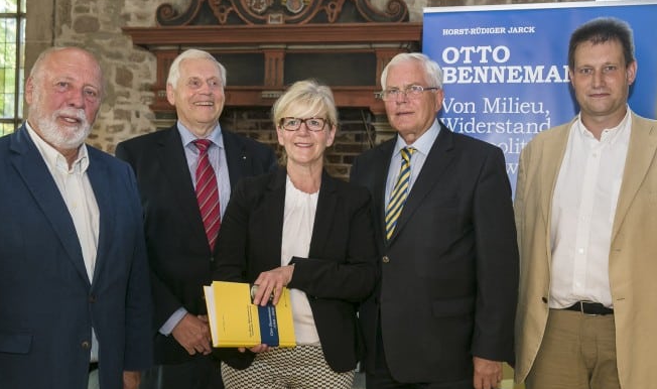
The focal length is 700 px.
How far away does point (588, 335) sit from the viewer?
98.3 inches

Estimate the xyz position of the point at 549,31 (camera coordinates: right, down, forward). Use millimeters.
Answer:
(1289, -948, 4091)

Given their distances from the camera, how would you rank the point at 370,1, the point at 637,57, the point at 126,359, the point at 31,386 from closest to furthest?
the point at 31,386
the point at 126,359
the point at 637,57
the point at 370,1

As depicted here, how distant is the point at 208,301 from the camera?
7.10 feet

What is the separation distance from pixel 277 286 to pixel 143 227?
0.72 metres

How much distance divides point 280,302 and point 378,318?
0.48 metres

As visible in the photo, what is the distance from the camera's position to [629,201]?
246 cm

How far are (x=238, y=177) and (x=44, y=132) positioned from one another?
0.92 m

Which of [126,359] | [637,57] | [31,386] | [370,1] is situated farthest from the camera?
[370,1]

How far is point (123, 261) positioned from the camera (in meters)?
2.36

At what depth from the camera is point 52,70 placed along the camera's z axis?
231 centimetres

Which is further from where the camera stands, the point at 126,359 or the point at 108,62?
the point at 108,62

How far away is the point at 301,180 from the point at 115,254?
2.18 ft

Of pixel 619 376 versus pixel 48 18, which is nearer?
pixel 619 376

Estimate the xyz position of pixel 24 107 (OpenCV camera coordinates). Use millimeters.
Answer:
(-3316, -951, 7704)

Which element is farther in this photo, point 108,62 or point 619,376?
point 108,62

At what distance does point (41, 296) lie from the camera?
2103 millimetres

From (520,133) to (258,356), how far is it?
2441mm

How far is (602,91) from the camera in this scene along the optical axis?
8.32 feet

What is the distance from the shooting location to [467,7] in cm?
419

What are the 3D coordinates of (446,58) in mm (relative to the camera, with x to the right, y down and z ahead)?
(711, -814, 4221)

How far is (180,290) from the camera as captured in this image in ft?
9.18

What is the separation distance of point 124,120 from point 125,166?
4.85m
